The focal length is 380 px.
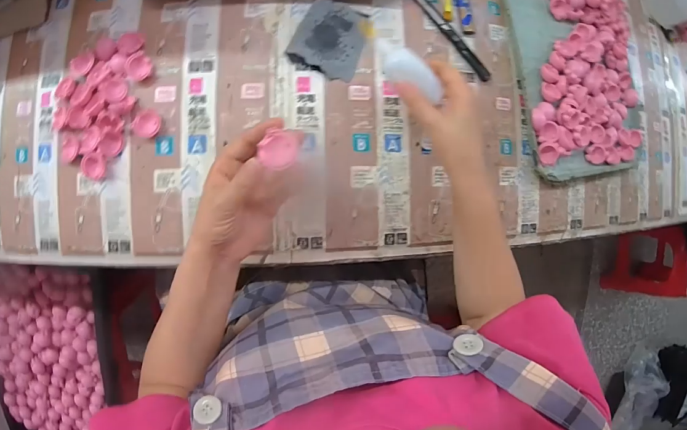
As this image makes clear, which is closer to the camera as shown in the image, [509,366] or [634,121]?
[509,366]

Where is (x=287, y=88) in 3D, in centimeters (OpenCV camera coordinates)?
(-6.0, -13.4, 38.5)

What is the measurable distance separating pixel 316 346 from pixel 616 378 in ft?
6.81

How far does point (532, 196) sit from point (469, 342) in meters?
0.27

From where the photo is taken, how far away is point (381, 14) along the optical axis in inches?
16.02

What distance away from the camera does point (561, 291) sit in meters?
1.42

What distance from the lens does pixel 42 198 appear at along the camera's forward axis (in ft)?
1.07

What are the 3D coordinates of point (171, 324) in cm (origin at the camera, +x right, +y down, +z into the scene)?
(-16.0, 10.5, 32.0)

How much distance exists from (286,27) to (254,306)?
1.053 ft

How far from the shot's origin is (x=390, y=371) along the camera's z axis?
0.26 metres

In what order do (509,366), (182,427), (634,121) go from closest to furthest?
(182,427)
(509,366)
(634,121)

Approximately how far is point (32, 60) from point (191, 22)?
21.3 cm

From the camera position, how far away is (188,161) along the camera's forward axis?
36.7cm

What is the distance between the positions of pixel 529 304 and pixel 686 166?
0.60m

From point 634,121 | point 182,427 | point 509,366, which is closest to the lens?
point 182,427

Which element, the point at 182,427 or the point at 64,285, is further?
the point at 64,285

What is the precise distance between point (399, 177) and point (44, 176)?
408 mm

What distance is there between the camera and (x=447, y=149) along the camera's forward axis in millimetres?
341

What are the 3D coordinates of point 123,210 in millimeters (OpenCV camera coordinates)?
(-233, -2, 354)

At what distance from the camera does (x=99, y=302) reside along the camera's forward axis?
513 millimetres

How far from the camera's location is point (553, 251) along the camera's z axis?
1.38 metres

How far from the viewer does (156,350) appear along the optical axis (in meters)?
0.33
